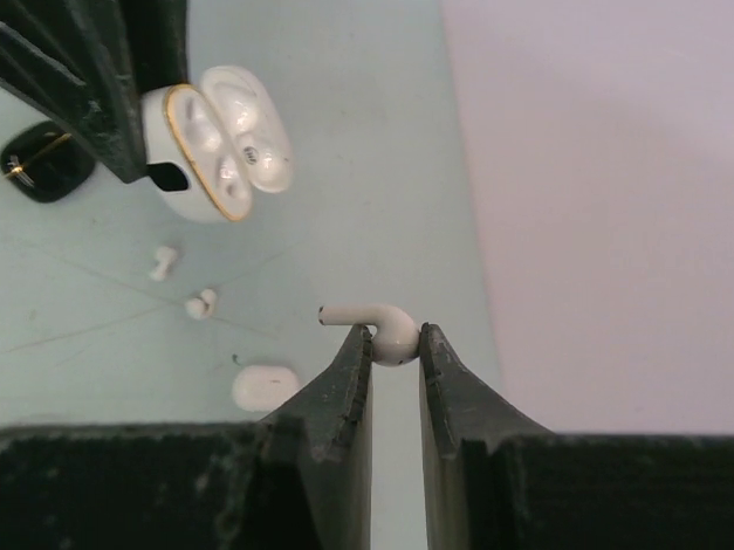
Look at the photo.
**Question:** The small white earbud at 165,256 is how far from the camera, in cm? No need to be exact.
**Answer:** About 39cm.

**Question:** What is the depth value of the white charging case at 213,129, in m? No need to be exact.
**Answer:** About 0.18m.

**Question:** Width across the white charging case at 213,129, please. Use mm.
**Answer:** About 51mm.

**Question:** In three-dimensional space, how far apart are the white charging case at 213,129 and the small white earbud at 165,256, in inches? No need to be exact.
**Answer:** About 10in.

